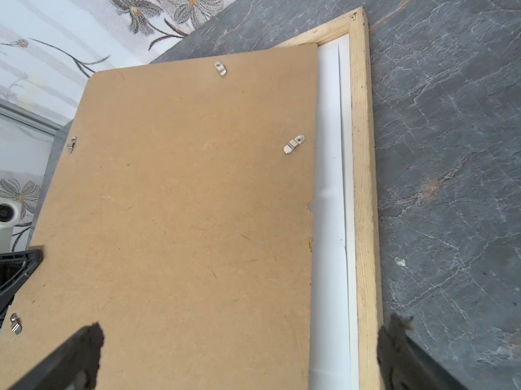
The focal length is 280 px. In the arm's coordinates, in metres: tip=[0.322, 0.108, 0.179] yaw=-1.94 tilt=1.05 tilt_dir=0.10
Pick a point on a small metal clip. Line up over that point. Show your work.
Small metal clip: at (298, 138)
Spot straight below the gripper: (367, 327)
Gap right in the picture: about -0.024 m
Gap up in the picture: about 0.148 m
Picture right, in the arm's axes = (cos(yaw), sin(yaw)) = (cos(-1.94), sin(-1.94)) = (-0.361, -0.933)
Picture up, in the arm's axes = (-sin(yaw), cos(yaw)) = (0.933, -0.361)
Move = gap right * picture right + gap up * picture up = -0.024 * (-0.361, -0.933) + 0.148 * (0.933, -0.361) = (0.147, -0.031) m
Goal = tip + move = (0.322, 0.108) + (0.147, -0.031) = (0.469, 0.077) m
Distance to move = sqrt(0.147^2 + (-0.031)^2) = 0.150 m
Lined up before moving (within 0.02 m)? 0.150 >= 0.02, so no
